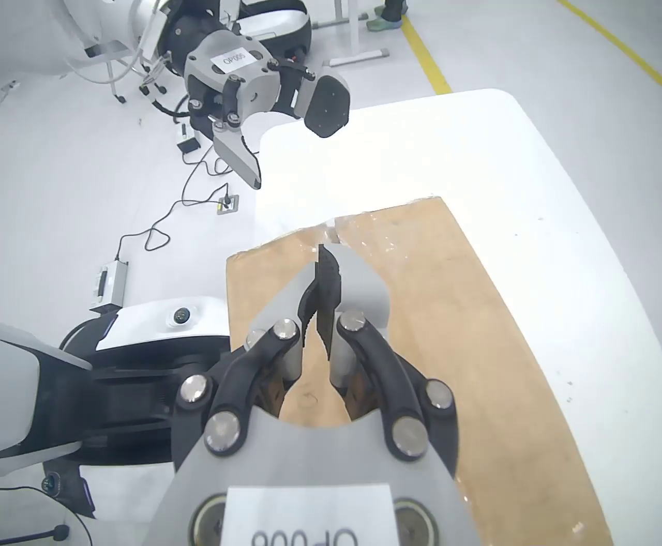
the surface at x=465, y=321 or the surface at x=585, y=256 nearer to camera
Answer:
The surface at x=465, y=321
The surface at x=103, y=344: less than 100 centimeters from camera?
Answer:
Yes
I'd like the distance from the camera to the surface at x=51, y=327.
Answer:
About 117.0 centimeters
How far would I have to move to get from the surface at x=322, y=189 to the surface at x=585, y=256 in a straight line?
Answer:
About 46.1 centimeters
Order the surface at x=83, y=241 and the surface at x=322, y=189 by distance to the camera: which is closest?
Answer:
The surface at x=322, y=189
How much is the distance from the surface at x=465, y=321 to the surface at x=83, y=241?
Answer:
About 190.1 centimeters
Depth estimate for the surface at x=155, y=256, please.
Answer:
About 124.4 centimeters
